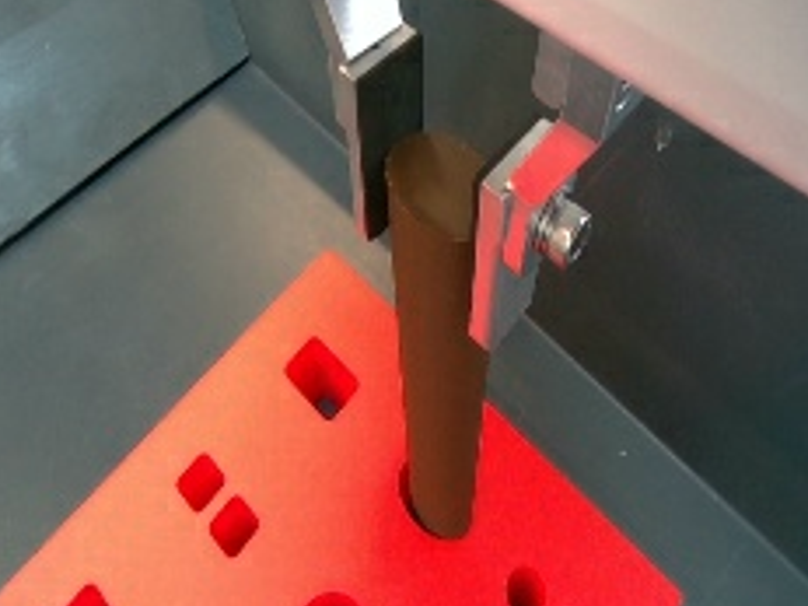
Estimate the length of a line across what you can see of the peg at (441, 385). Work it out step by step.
Actual size ≈ 14.1 cm
Edge pixels: (433, 137), (447, 536)
Size in the image = sqrt((447 - 433)^2 + (536 - 137)^2) = 399 px
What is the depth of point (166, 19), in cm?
42.4
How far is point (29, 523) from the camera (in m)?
0.30
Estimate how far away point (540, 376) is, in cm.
34.6
